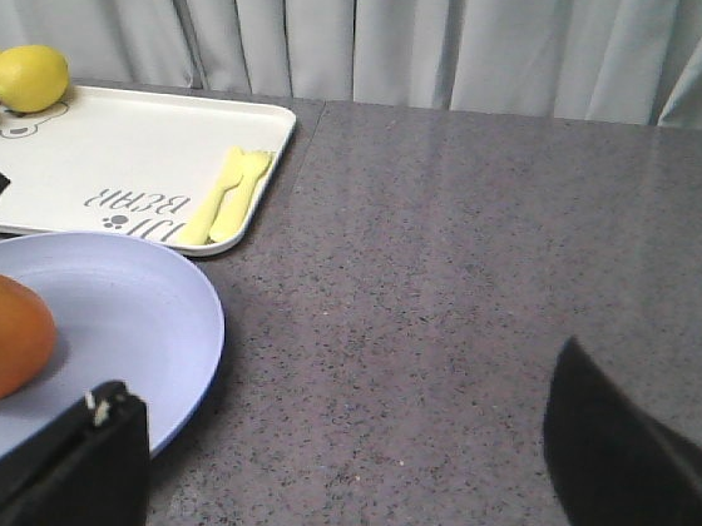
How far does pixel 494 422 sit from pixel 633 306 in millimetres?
159

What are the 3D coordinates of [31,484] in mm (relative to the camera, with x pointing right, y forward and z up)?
(-41, 79, -28)

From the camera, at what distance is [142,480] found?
4.48 inches

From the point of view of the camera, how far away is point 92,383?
0.368m

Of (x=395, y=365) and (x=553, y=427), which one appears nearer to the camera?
(x=553, y=427)

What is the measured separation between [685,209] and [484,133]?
20.6 cm

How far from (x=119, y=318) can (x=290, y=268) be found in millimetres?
126

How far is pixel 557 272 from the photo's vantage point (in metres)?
0.477

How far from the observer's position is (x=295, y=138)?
0.632m

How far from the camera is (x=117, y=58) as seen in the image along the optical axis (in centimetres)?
72.3

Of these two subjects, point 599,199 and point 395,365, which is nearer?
point 395,365

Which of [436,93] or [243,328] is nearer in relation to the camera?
[243,328]

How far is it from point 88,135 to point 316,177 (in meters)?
0.237

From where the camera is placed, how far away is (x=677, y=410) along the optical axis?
37.6 cm

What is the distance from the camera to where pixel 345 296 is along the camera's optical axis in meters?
0.442

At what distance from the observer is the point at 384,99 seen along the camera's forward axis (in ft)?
2.335

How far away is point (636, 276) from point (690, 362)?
0.088 metres

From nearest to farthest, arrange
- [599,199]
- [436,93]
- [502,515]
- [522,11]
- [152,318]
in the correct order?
1. [502,515]
2. [152,318]
3. [599,199]
4. [522,11]
5. [436,93]

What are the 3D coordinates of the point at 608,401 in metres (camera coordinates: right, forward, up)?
(0.040, 0.099, -0.022)

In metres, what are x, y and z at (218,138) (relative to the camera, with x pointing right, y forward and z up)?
(-0.133, 0.616, 0.126)

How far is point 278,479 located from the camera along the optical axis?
0.325 metres

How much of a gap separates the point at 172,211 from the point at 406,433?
0.279 m

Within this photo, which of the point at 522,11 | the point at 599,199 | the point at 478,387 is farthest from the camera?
the point at 522,11
